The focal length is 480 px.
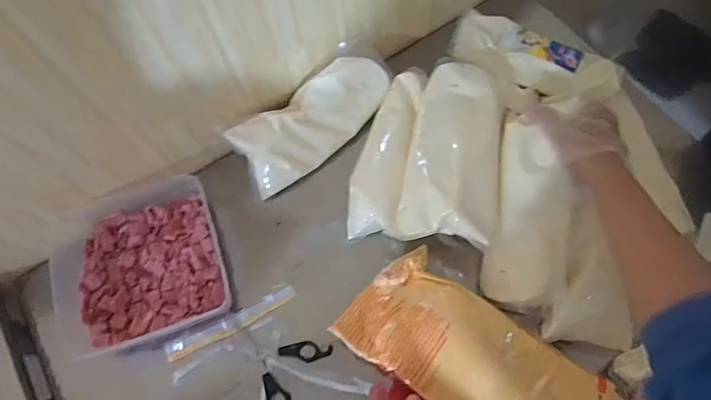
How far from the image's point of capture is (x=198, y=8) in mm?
498

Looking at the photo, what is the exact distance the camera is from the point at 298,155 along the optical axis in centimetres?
67.2

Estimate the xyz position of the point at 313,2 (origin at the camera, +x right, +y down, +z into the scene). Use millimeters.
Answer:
(-51, -239, 579)

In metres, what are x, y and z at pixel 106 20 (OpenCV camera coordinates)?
(-0.231, -0.166, 0.444)

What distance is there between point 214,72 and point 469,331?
1.389 ft

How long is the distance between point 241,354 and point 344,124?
1.117 ft

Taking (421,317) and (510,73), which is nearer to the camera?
(421,317)

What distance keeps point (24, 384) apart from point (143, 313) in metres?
0.165

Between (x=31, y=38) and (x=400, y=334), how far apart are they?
458mm

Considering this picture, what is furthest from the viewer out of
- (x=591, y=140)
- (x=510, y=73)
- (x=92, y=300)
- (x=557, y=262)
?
(x=510, y=73)

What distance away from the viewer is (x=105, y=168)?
0.608 metres

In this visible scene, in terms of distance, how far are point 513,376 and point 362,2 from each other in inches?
19.38

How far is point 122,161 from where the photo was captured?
614 millimetres

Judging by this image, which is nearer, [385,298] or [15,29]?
[15,29]

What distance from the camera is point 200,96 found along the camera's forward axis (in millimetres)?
598

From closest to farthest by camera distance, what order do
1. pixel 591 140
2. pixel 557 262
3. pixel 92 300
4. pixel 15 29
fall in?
pixel 15 29
pixel 591 140
pixel 557 262
pixel 92 300

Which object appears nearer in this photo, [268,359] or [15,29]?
[15,29]

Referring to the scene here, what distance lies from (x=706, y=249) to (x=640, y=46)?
1385 mm

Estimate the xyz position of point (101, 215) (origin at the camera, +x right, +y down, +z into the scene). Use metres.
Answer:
(-0.354, 0.022, 0.667)

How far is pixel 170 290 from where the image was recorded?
0.620 m

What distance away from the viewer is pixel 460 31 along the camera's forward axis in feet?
2.323

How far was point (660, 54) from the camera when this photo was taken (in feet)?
5.371

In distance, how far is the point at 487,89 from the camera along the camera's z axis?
0.606m
